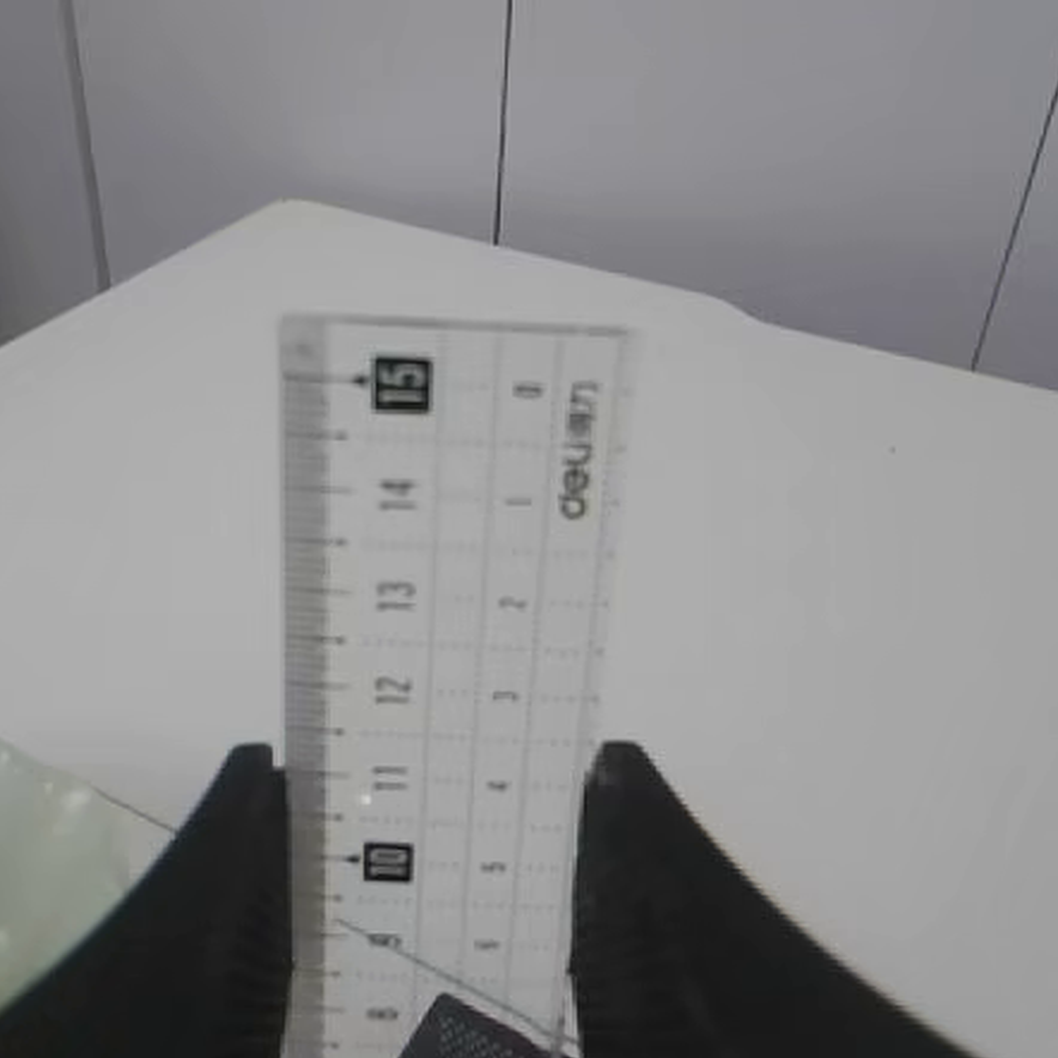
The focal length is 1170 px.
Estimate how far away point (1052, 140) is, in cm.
80.8
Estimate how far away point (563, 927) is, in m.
0.124
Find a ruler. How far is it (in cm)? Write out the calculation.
Location: (396, 879)
Edges: (288, 732), (594, 732)
Size in the image = 594 - 288 = 306 px
Actual size ≈ 2.9 cm
Depth = focal length * actual size / size in the image = 1170 * 2.9 / 306 = 11.1 cm
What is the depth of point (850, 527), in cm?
65.3
